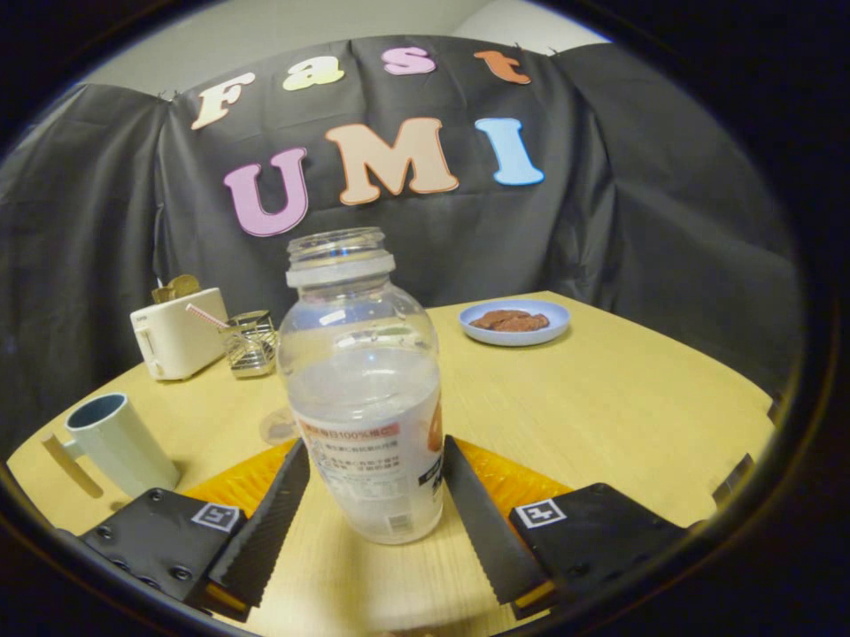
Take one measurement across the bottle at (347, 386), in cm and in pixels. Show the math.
Real span ~ 5.4 cm
Opposite edges: (286, 390), (439, 382)
Span in the image = sqrt((439 - 286)**2 + (390 - 382)**2) = 153 px
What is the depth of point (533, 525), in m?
0.055
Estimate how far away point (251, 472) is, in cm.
10.1
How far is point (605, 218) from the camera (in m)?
0.576
